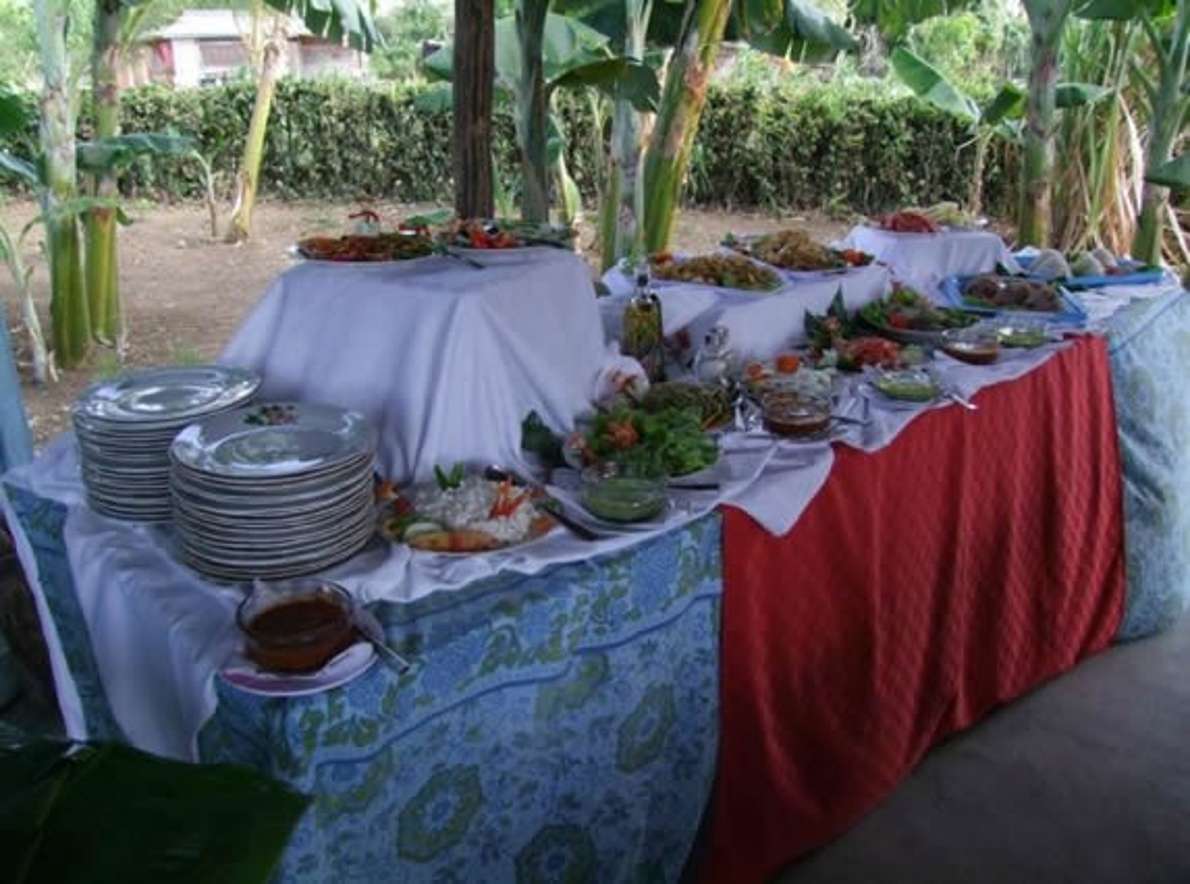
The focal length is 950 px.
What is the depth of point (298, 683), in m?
0.996
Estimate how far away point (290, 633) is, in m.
1.023
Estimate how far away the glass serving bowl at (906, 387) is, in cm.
183.3
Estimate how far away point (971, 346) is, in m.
2.098
